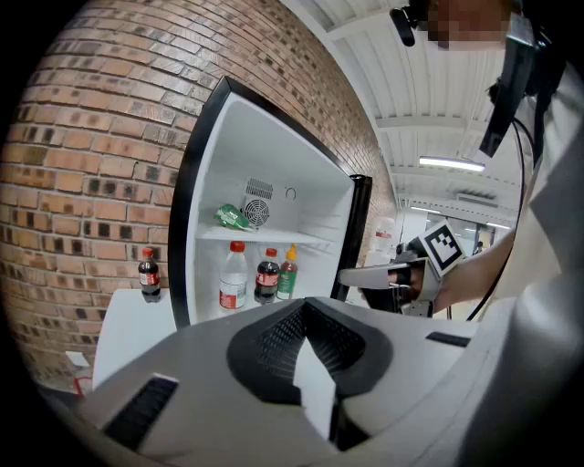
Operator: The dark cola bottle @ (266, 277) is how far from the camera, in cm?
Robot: approximately 34.2 centimetres
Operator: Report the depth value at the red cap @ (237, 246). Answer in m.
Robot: approximately 0.280 metres
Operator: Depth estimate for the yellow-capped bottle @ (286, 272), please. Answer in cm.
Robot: approximately 39.5 centimetres
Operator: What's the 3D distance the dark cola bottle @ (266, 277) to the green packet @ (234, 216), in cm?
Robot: approximately 17.5 centimetres
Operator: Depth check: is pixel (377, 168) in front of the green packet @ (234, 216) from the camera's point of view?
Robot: no
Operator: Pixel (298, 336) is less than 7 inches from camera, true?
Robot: yes
